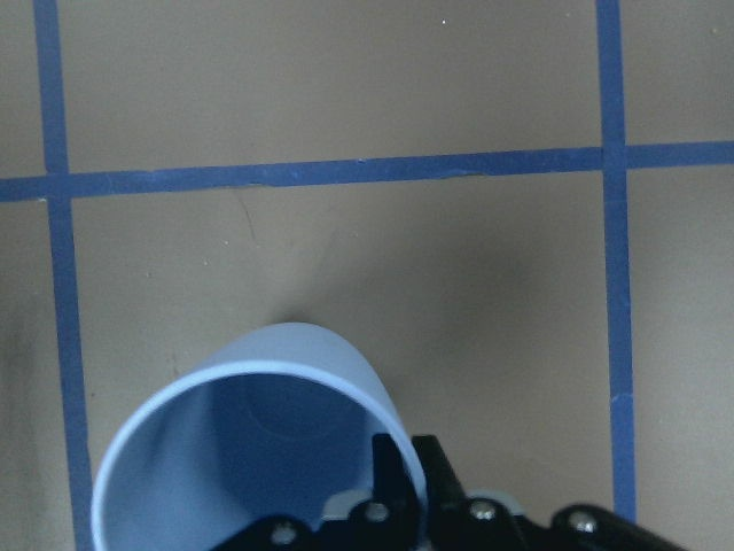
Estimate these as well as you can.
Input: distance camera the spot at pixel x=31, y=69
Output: The z-distance from the camera to the spot at pixel x=31, y=69 is 222 mm.
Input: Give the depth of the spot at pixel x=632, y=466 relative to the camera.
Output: The range from the camera to the spot at pixel x=632, y=466 is 230 mm.
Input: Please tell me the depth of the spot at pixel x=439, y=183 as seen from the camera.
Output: The range from the camera to the spot at pixel x=439, y=183 is 223 mm.
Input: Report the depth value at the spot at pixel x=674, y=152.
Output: The camera's distance to the spot at pixel x=674, y=152 comes out to 222 mm.
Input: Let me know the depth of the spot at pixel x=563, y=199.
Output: The spot at pixel x=563, y=199 appears at a camera distance of 223 mm.
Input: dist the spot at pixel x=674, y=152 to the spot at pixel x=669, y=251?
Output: distance from the spot at pixel x=674, y=152 to the spot at pixel x=669, y=251 is roughly 42 mm
